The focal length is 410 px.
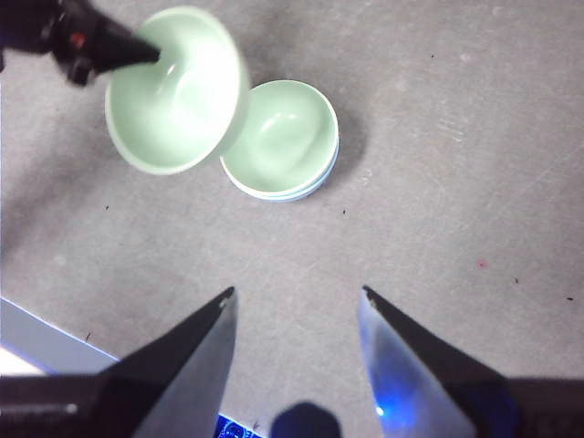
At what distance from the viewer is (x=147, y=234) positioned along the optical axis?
505mm

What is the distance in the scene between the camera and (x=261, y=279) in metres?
0.470

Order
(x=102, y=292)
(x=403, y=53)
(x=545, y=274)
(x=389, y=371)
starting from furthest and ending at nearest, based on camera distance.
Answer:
(x=403, y=53)
(x=102, y=292)
(x=545, y=274)
(x=389, y=371)

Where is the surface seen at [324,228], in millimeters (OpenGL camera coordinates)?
(29, -13, -479)

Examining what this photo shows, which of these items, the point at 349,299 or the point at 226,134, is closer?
the point at 226,134

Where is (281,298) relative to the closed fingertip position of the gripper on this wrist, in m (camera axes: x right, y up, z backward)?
(-0.020, -0.065, -0.326)

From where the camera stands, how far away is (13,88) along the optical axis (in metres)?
0.599

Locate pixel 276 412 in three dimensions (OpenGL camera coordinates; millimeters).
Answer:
(-24, -201, -425)

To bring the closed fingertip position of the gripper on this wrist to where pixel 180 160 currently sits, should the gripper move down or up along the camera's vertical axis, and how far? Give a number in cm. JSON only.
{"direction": "up", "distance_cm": 8.1}

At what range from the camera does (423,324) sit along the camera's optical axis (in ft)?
1.421

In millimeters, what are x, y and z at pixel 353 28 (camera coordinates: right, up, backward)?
(74, 256, -560)

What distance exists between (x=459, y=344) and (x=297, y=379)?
0.558 feet

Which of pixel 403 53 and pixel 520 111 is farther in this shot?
pixel 403 53

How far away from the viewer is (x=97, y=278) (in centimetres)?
49.4

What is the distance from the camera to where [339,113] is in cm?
52.2

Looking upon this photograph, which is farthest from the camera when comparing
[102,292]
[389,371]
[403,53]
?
[403,53]

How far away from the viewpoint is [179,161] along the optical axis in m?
0.395

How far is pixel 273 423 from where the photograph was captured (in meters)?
0.421

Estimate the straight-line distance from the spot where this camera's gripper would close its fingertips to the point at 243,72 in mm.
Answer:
277

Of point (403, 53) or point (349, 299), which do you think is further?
point (403, 53)

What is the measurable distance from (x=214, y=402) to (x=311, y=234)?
0.374 metres

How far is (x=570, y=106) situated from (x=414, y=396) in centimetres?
52.2

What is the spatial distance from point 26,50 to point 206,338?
36.9 cm

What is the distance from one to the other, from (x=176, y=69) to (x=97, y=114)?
8.64 inches

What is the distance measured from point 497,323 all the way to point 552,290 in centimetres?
6.7

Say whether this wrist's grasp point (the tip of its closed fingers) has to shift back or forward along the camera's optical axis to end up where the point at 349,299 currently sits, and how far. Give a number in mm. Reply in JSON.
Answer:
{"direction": "forward", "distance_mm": 317}

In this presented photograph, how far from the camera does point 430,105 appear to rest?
0.510 meters
